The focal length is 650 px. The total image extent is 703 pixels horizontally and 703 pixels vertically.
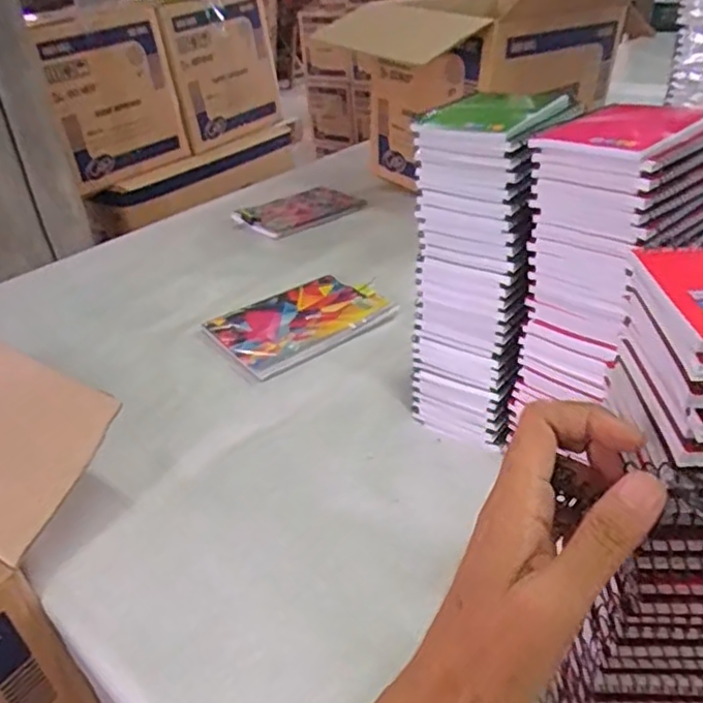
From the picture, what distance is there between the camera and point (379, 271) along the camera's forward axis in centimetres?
90.5

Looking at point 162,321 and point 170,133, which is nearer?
point 162,321

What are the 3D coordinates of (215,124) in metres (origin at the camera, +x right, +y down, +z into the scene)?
(-0.262, -0.438, 1.251)

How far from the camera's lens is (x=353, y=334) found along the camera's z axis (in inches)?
29.93

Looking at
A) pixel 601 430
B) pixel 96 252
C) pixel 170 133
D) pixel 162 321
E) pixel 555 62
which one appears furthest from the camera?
pixel 170 133

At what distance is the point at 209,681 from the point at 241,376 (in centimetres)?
34.6

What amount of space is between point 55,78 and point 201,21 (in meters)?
0.284

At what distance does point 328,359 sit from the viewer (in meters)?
0.730

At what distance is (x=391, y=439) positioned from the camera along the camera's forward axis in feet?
2.056

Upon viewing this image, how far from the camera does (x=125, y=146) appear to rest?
114.7cm

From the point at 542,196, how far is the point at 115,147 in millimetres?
895

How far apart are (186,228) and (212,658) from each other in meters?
0.742

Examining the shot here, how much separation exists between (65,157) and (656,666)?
1.053 metres

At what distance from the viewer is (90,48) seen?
102.4 cm

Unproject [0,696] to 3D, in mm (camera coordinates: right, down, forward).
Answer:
(-260, 256, 480)

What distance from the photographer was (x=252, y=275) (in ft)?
3.030

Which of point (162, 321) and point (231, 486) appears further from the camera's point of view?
point (162, 321)

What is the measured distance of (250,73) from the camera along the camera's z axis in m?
1.242

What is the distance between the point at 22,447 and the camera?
0.522 m

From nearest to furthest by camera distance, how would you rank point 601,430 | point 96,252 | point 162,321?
1. point 601,430
2. point 162,321
3. point 96,252

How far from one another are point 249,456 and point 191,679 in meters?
0.209

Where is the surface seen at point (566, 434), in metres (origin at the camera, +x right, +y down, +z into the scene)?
(0.088, 0.034, 0.266)

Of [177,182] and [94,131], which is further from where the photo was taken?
[177,182]
